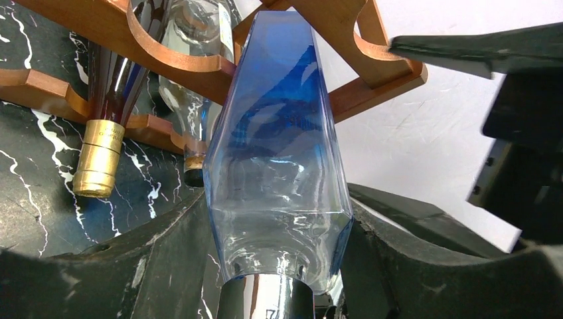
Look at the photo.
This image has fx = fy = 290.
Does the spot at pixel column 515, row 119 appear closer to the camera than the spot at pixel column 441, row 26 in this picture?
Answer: Yes.
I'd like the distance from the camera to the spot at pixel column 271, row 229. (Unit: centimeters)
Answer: Approximately 10.2 cm.
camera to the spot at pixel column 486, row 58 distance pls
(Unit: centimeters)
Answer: Approximately 13.3 cm.
